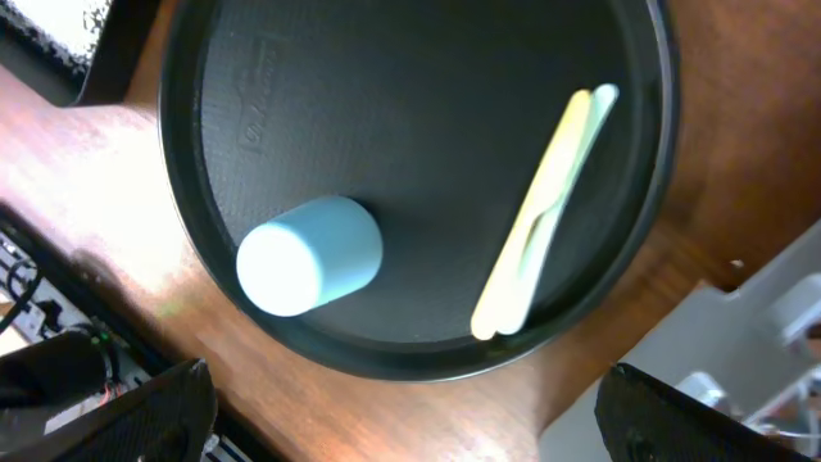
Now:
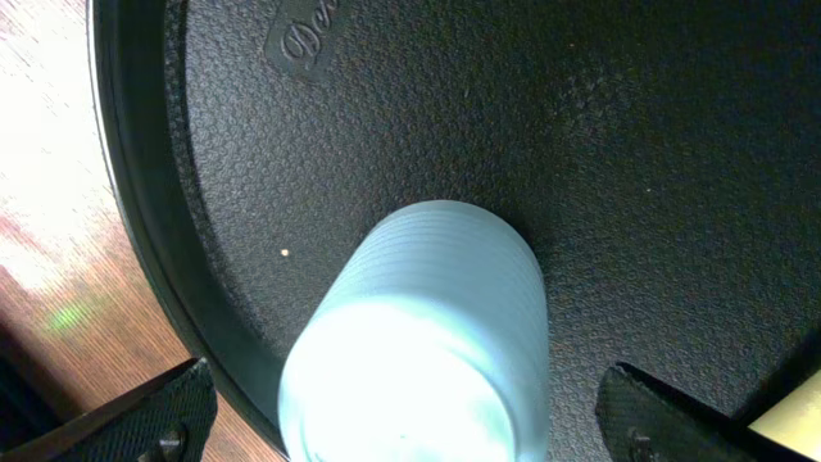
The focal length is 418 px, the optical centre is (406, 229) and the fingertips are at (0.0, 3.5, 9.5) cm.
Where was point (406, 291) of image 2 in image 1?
[280, 225]
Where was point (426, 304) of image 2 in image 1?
[286, 227]
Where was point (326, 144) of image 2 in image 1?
[272, 179]
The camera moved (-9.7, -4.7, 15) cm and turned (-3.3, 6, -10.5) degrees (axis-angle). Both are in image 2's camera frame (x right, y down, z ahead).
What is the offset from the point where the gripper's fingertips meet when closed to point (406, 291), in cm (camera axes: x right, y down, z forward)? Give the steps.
Same point in image 1: (280, 225)
Lens distortion: small
With the camera's turn undone = (280, 225) rotated by (3.3, -6, 10.5) degrees = (235, 172)
Parallax in x = 235 - 406 = -171 px
Pixels from centre = 235 - 406 = -171 px
Depth = (focal length × move right - pixels from centre × move ahead) / parallax = (418 × (-9.7) - (-171) × 15) / (-171) = (-4054.6 - (-2565)) / (-171) = -1489.6 / (-171) = 8.7 cm
Right of the camera = (x - centre x) × depth / focal length = (406 - 406) × 8.7 / 418 = 0.0 cm
Down from the camera = (y - centre y) × depth / focal length = (291 - 229) × 8.7 / 418 = 1.3 cm
Offset = (right, down, depth) - fingertips = (0.0, 1.3, 8.7) - (0.0, 3.5, 9.5) = (0.0, -2.2, -0.8) cm
Would closing now pinch that exact spot? no
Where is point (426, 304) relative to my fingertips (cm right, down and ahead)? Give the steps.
Same point in image 1: (286, 227)
Lens distortion: small
With the camera's turn undone = (286, 227) rotated by (3.3, -6, 10.5) degrees = (241, 176)
Parallax in x = 241 - 426 = -185 px
Pixels from centre = 241 - 406 = -165 px
Depth = (focal length × move right - pixels from centre × move ahead) / parallax = (418 × (-9.7) - (-165) × 15) / (-185) = (-4054.6 - (-2475)) / (-185) = -1579.6 / (-185) = 8.5 cm
Right of the camera = (x - centre x) × depth / focal length = (426 - 406) × 8.5 / 418 = 0.4 cm
Down from the camera = (y - centre y) × depth / focal length = (304 - 229) × 8.5 / 418 = 1.5 cm
Offset = (right, down, depth) - fingertips = (0.4, 1.5, 8.5) - (0.0, 3.5, 9.5) = (0.4, -2.0, -1.0) cm
Would closing now pinch that exact spot? no
